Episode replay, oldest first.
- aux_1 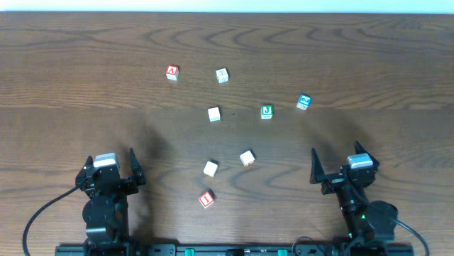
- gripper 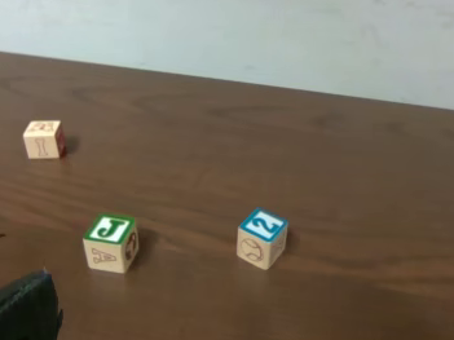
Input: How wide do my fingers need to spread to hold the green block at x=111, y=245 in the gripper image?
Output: 4.2 centimetres
